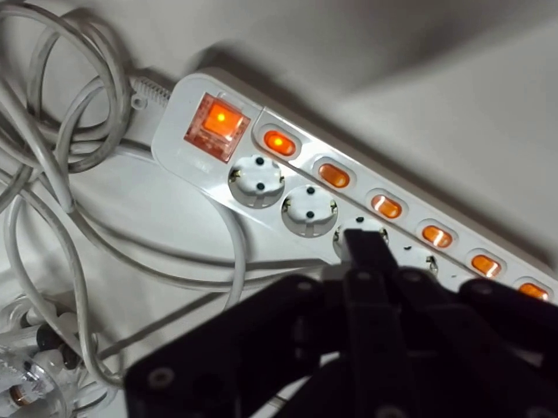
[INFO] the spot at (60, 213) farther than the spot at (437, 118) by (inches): 2.7
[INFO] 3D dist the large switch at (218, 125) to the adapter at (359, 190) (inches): 4.1
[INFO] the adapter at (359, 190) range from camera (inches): 11.4
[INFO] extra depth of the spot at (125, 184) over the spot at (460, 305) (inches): 9.6
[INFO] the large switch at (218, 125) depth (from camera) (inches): 10.9
